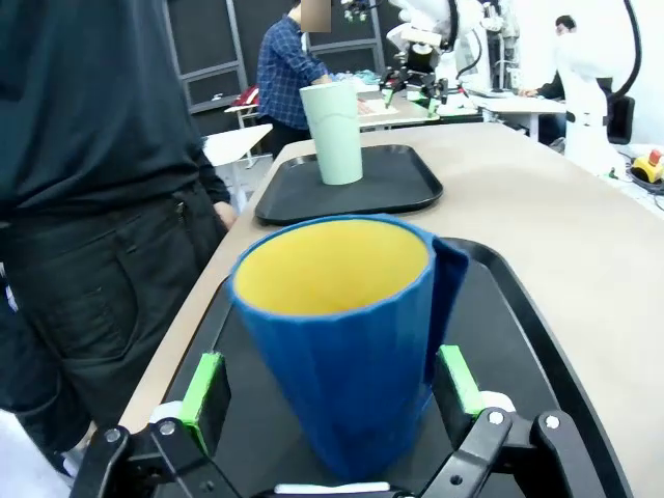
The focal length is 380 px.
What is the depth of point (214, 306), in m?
0.32
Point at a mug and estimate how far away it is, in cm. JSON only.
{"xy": [341, 333], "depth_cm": 10.8}
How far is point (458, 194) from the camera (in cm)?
49.0
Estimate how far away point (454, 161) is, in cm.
63.4
